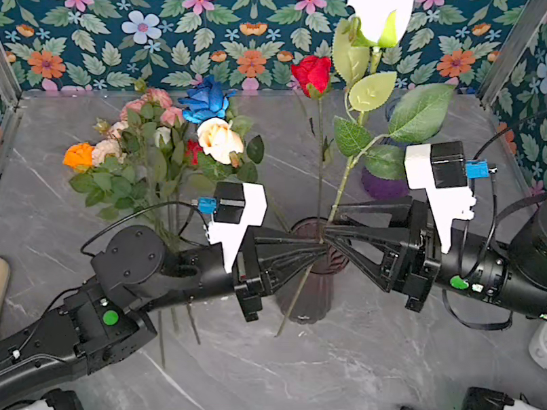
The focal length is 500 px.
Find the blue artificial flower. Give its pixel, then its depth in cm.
(209, 100), 61.1 cm
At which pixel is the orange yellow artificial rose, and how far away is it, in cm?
(79, 156), 105.0 cm
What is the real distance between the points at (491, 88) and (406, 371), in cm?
73.2
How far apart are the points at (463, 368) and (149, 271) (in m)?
0.66
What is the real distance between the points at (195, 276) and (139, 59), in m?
0.76
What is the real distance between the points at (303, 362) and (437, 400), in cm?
21.7
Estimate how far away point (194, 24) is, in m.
1.11
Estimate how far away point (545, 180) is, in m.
1.06
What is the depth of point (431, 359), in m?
0.84
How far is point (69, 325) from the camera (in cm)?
50.0
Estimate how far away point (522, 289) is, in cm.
42.2
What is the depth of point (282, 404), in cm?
79.7
